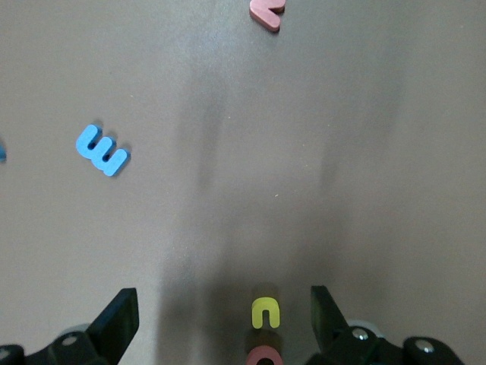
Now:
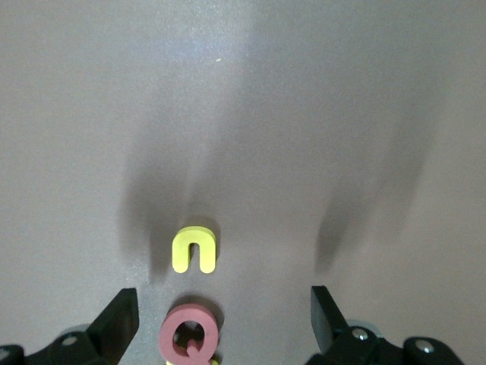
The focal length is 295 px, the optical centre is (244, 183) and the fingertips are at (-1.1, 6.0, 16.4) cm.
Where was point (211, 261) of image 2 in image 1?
[277, 320]
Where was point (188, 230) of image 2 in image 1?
[262, 302]
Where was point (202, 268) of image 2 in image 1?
[271, 325]
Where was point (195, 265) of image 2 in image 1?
[266, 323]
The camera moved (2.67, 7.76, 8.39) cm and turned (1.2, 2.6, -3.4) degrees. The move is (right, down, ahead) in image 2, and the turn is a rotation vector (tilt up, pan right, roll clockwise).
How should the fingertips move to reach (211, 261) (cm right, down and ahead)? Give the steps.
Match in image 1: (277, 320)
Lens distortion: small
Corrected for the turn = (277, 320) rotated by (-1.2, -2.6, 3.4) degrees = (255, 328)
Disparity in y = 328 - 261 = 67 px
Pixels from centre = 328 - 183 = 145 px
Depth = (focal length · move down - pixels from centre · move ahead) / disparity = (295 · 7.76 - 145 · 8.39) / 67 = (2289.2 - 1216.55) / 67 = 1072.65 / 67 = 16.0 cm
Right of the camera = (x - centre x) · depth / focal length = (211 - 244) · 16.0 / 295 = -1.8 cm
Down from the camera = (y - centre y) · depth / focal length = (261 - 183) · 16.0 / 295 = 4.2 cm
From the fingertips = (right, down, depth) - fingertips = (-1.8, 4.2, 16.0) - (-1.1, 6.0, 16.4) = (-0.7, -1.8, -0.4) cm
Is that point where the fingertips would close? maybe
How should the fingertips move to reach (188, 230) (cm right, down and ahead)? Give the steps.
Match in image 1: (262, 302)
Lens distortion: small
Corrected for the turn = (262, 302) rotated by (-1.2, -2.6, 3.4) degrees = (241, 310)
Disparity in y = 310 - 230 = 80 px
Pixels from centre = 310 - 183 = 127 px
Depth = (focal length · move down - pixels from centre · move ahead) / disparity = (295 · 7.76 - 127 · 8.39) / 80 = (2289.2 - 1065.53) / 80 = 1223.67 / 80 = 15.3 cm
Right of the camera = (x - centre x) · depth / focal length = (188 - 244) · 15.3 / 295 = -2.9 cm
Down from the camera = (y - centre y) · depth / focal length = (230 - 183) · 15.3 / 295 = 2.4 cm
From the fingertips = (right, down, depth) - fingertips = (-2.9, 2.4, 15.3) - (-1.1, 6.0, 16.4) = (-1.8, -3.6, -1.1) cm
Is that point where the fingertips would close? no
